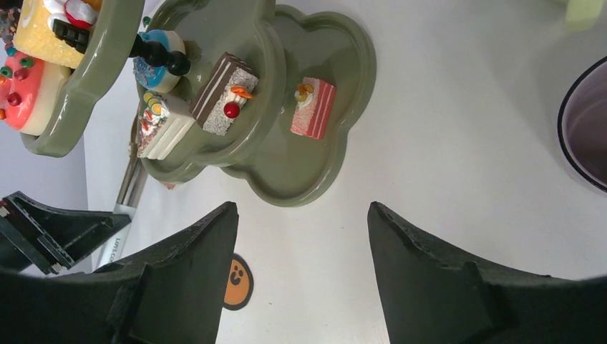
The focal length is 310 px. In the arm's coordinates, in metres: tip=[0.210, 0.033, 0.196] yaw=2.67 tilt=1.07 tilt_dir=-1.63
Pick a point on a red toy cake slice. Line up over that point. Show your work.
Red toy cake slice: at (315, 94)
Spot straight below the gripper: (420, 196)
Error right in the picture ≈ -0.106 m
Error up in the picture ≈ 0.112 m
Picture right, in the arm's axes = (cos(yaw), sin(yaw)) = (cos(2.67), sin(2.67)) = (-0.891, 0.454)
Picture up, in the arm's axes = (-sin(yaw), cos(yaw)) = (-0.454, -0.891)
Move = error right * picture right + error up * picture up = -0.106 * (-0.891, 0.454) + 0.112 * (-0.454, -0.891) = (0.044, -0.148) m
Target = tip + move = (0.210, 0.033) + (0.044, -0.148) = (0.254, -0.115) m
Length of the move = sqrt(0.044^2 + (-0.148)^2) = 0.154 m
Lined up before moving (within 0.02 m)? 0.154 >= 0.02, so no
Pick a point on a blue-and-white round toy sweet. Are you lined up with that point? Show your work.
Blue-and-white round toy sweet: at (154, 78)
Spot straight below the gripper: (420, 196)
Error right in the picture ≈ -0.222 m
Error up in the picture ≈ 0.121 m
Picture right, in the arm's axes = (cos(yaw), sin(yaw)) = (cos(2.67), sin(2.67)) = (-0.891, 0.454)
Picture up, in the arm's axes = (-sin(yaw), cos(yaw)) = (-0.454, -0.891)
Move = error right * picture right + error up * picture up = -0.222 * (-0.891, 0.454) + 0.121 * (-0.454, -0.891) = (0.143, -0.209) m
Target = tip + move = (0.210, 0.033) + (0.143, -0.209) = (0.353, -0.176) m
Length of the move = sqrt(0.143^2 + (-0.209)^2) = 0.253 m
Lined up (within 0.02 m)? 0.253 >= 0.02, so no
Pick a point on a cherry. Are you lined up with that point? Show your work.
Cherry: at (230, 109)
Spot straight below the gripper: (420, 196)
Error right in the picture ≈ -0.109 m
Error up in the picture ≈ 0.073 m
Picture right, in the arm's axes = (cos(yaw), sin(yaw)) = (cos(2.67), sin(2.67)) = (-0.891, 0.454)
Picture up, in the arm's axes = (-sin(yaw), cos(yaw)) = (-0.454, -0.891)
Move = error right * picture right + error up * picture up = -0.109 * (-0.891, 0.454) + 0.073 * (-0.454, -0.891) = (0.064, -0.115) m
Target = tip + move = (0.210, 0.033) + (0.064, -0.115) = (0.274, -0.082) m
Length of the move = sqrt(0.064^2 + (-0.115)^2) = 0.132 m
Lined up (within 0.02 m)? 0.132 >= 0.02, so no
